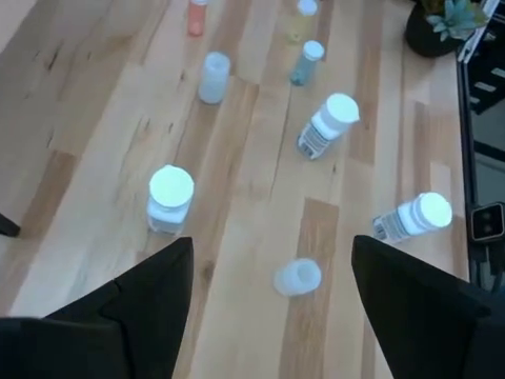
(1) To reach the white bottle at (x=338, y=114), which vertical direction in the picture must the cap at (x=172, y=183) travel?
[A] down [B] up
Solution: [B] up
(2) Would moving right or moving left take the gripper away from the labelled bottle at (x=312, y=51)?
[A] right [B] left
Solution: [B] left
(3) To widen the gripper's gap from the white bottle at (x=338, y=114), is a move to the left or to the right needed?
[A] left [B] right
Solution: [A] left
(4) In comparison with the cap at (x=172, y=183), is the white bottle at (x=338, y=114) positioned left or right in the photo?
[A] right [B] left
Solution: [A] right
(5) Does pushing the gripper 40 centimeters ahead make its fingertips undershoot the cap at (x=172, y=183)?
[A] No [B] Yes
Solution: [A] No
(6) For the labelled bottle at (x=312, y=51) to reach the cap at (x=172, y=183), which vertical direction in the image does it need to move?
[A] down [B] up
Solution: [A] down
